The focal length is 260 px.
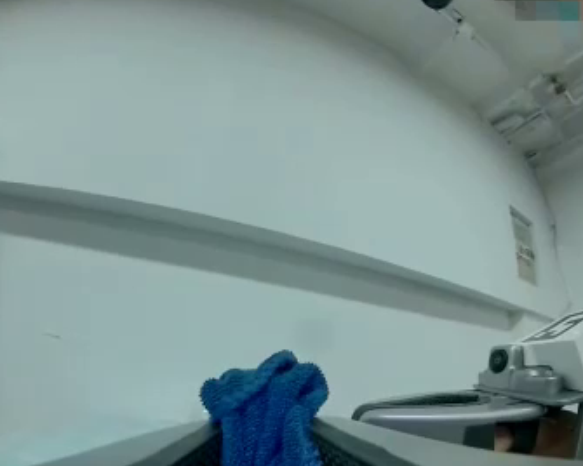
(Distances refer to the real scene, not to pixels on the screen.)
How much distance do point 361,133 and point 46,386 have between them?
1.714 meters

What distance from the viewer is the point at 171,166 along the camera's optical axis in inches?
34.57

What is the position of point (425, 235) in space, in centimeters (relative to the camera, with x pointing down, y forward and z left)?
(-0.5, 122.8, -64.2)

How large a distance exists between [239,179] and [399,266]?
2.493 ft

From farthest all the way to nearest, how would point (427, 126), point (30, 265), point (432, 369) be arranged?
point (427, 126)
point (432, 369)
point (30, 265)

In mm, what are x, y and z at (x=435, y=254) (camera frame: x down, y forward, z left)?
(83, 1218, -700)

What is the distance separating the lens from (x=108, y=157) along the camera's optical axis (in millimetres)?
807

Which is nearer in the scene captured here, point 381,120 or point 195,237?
point 195,237

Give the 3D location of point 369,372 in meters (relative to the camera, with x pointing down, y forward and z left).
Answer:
(0.610, 1.053, -0.367)

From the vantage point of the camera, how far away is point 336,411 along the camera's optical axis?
93.7cm

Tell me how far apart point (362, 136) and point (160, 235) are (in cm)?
102.1

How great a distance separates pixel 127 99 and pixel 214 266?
0.758 metres

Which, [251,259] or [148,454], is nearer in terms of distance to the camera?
[148,454]

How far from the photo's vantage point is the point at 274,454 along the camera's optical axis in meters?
0.072

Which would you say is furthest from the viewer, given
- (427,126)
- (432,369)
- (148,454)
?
(427,126)

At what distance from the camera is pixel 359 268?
47.07 inches

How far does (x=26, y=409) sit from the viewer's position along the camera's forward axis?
1.697ft

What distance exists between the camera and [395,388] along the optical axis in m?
1.076

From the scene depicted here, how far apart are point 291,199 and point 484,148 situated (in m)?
1.788

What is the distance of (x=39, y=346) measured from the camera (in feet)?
2.045

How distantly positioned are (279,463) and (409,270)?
1209 mm

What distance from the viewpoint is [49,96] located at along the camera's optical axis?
79.6 centimetres

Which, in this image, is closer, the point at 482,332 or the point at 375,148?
the point at 375,148
